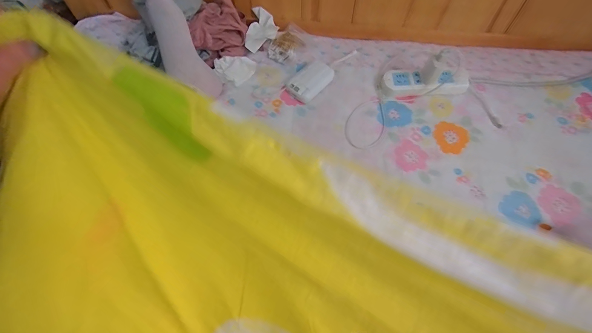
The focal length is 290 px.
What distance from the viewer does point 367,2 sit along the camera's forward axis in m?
0.66

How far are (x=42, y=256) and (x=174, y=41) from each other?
0.44 meters

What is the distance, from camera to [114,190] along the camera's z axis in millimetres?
292

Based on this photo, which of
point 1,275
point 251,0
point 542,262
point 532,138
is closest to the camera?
point 542,262

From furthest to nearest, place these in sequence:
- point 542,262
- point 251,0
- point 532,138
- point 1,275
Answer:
point 251,0 → point 532,138 → point 1,275 → point 542,262

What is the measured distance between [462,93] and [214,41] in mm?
536

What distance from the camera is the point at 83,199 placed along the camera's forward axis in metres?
0.29

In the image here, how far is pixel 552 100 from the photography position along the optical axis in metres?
0.60

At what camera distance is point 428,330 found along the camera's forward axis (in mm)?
241

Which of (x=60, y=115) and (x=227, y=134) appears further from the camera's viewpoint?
(x=60, y=115)

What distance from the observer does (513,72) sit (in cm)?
62.9

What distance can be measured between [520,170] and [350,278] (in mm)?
475

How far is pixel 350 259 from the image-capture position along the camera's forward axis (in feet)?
0.84

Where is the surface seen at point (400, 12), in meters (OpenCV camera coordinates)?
(0.239, -0.353, 0.669)

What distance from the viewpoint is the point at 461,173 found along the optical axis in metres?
0.54

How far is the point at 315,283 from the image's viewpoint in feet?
0.89

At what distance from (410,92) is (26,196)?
2.028 feet

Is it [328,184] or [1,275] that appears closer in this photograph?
[328,184]

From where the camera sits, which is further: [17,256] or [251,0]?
[251,0]

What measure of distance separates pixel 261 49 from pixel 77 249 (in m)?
0.53

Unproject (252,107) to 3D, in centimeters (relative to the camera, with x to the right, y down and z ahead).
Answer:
(-9.1, -12.4, 61.4)

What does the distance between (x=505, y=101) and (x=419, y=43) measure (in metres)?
0.22

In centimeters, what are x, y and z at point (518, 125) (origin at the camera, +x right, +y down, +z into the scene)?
(44.1, -8.2, 57.9)
